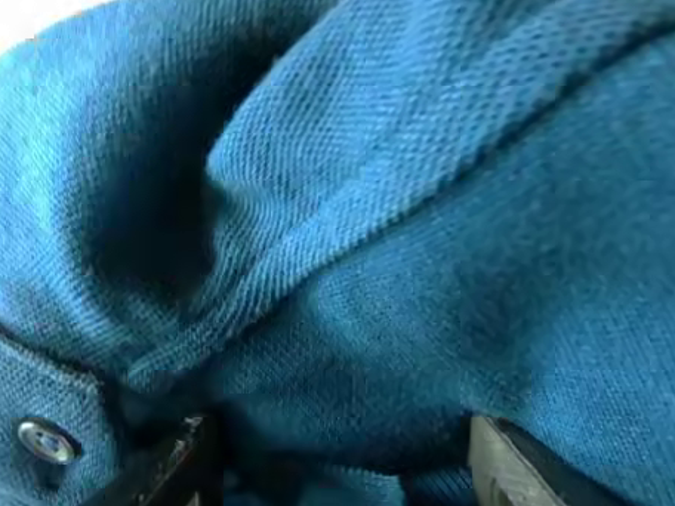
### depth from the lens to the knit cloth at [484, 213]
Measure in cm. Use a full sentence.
The knit cloth at [484, 213] lies at roughly 6.6 centimeters from the camera.

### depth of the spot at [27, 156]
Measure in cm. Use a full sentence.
The spot at [27, 156] lies at roughly 7.7 centimeters from the camera.

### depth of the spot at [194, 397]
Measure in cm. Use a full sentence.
The spot at [194, 397] lies at roughly 8.9 centimeters from the camera.

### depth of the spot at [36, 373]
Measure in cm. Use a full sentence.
The spot at [36, 373] lies at roughly 8.4 centimeters from the camera.

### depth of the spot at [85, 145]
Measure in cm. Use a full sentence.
The spot at [85, 145] lies at roughly 7.3 centimeters from the camera.

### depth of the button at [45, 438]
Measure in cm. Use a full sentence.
The button at [45, 438] lies at roughly 9.0 centimeters from the camera.

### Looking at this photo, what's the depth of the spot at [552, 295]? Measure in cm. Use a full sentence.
The distance from the camera to the spot at [552, 295] comes out to 7.0 centimeters.

